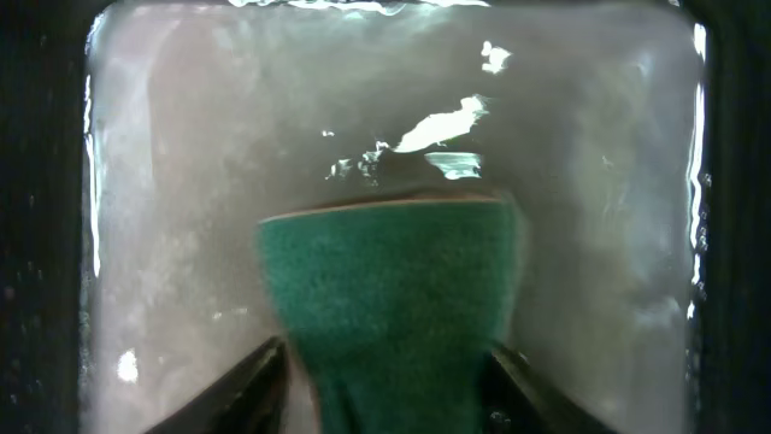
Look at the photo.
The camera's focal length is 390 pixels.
Prompt: Using the camera on my hand, how far up or down is the green sponge seen at (389, 271) from where I point?
Response: up 0.9 inches

Prompt: How far does the green sponge seen at (389, 271) lie from the point of view of this shot?
Response: 3.5 inches

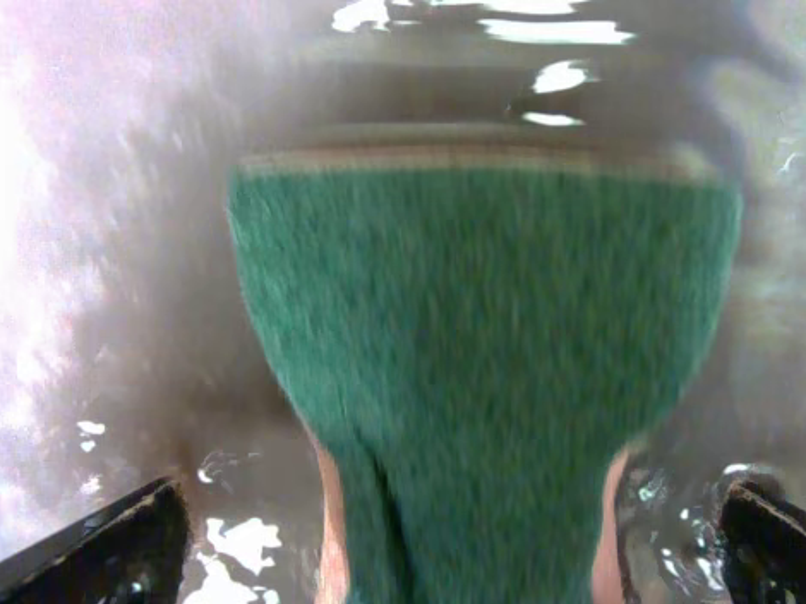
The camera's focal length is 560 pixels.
Prompt: Using the camera on my hand, how far up or down is the green sponge seen at (484, 297) from where I point?
Response: up 1.8 inches

Prompt: How far does the green sponge seen at (484, 297) lie from the point of view of this shot?
Response: 2.5 inches

